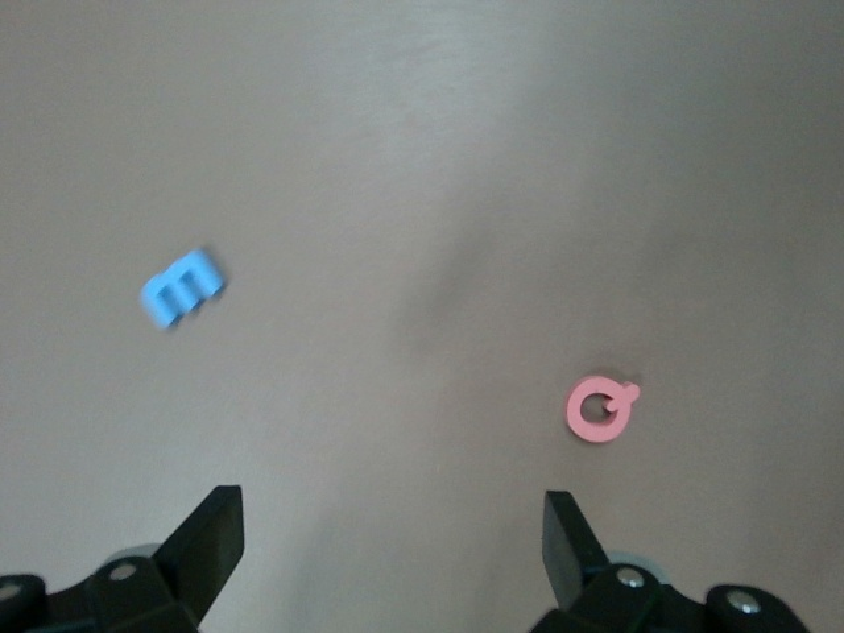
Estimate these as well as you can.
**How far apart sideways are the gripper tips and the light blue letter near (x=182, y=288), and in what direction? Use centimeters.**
11.2 cm to the left.

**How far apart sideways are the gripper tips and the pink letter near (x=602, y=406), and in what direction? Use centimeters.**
10.0 cm to the right.

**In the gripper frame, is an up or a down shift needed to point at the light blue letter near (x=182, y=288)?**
Up.

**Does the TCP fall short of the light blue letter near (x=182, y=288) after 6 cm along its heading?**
Yes.

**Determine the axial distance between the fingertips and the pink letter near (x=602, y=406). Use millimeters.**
99 mm.

